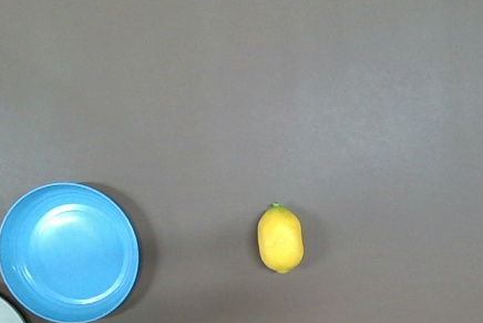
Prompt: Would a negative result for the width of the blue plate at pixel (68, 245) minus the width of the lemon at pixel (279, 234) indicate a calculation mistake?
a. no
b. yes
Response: b. yes

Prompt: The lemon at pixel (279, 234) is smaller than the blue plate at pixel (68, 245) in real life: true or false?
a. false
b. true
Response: b. true

